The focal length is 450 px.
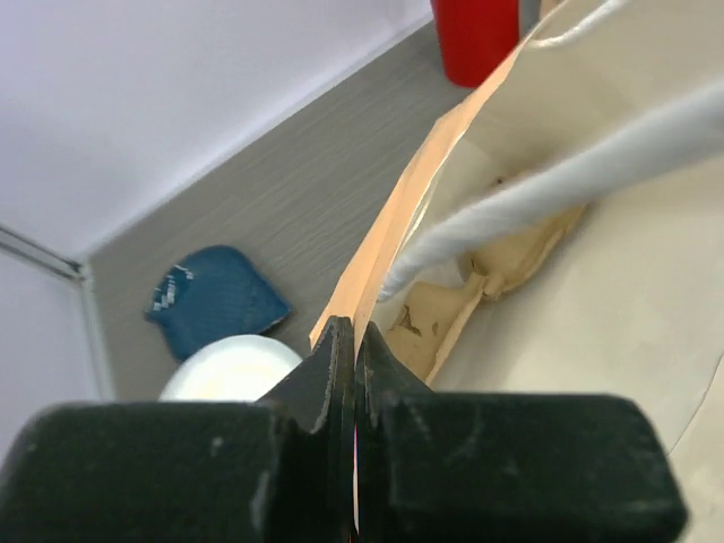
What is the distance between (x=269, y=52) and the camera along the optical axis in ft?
2.14

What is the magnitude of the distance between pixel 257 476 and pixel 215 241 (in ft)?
2.11

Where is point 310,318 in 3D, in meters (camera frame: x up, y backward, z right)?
(-0.054, -0.536, -0.063)

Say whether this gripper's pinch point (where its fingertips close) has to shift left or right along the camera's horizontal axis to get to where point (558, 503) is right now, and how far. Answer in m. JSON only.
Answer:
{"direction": "right", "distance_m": 0.017}

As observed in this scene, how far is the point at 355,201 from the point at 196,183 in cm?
28.8

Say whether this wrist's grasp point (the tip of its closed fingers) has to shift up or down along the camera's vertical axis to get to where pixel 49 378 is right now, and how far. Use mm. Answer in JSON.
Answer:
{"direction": "down", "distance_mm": 123}

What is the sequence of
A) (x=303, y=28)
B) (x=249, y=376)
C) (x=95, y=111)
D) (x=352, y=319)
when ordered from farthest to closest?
(x=303, y=28)
(x=95, y=111)
(x=249, y=376)
(x=352, y=319)

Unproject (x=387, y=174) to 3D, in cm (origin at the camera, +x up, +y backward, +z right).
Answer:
(13.1, -58.8, 3.2)

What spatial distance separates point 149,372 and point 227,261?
7.03 inches

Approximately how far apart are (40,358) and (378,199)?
1.662ft

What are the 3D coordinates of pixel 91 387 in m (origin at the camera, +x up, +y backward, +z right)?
(-0.162, -0.628, -0.389)

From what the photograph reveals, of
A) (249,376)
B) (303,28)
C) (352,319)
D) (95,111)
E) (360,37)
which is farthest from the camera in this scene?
(360,37)

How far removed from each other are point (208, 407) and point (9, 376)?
26.39 inches

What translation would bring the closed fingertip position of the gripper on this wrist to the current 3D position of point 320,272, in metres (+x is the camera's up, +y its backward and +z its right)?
(0.021, -0.409, -0.050)

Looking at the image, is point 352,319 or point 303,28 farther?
point 303,28

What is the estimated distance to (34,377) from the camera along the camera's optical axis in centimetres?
57.3

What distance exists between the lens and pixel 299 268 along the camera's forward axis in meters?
0.57

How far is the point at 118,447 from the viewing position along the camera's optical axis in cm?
3.2

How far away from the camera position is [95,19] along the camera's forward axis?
0.53m

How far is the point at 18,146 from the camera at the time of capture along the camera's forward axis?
0.59m

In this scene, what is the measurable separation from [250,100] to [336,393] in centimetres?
69.6

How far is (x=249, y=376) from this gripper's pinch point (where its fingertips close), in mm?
377

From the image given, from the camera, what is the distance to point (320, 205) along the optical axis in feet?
1.98

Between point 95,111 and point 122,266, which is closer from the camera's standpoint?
point 95,111

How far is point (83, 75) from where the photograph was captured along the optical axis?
0.56m

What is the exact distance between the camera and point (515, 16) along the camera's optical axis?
0.55 m

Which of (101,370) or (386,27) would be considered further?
(386,27)
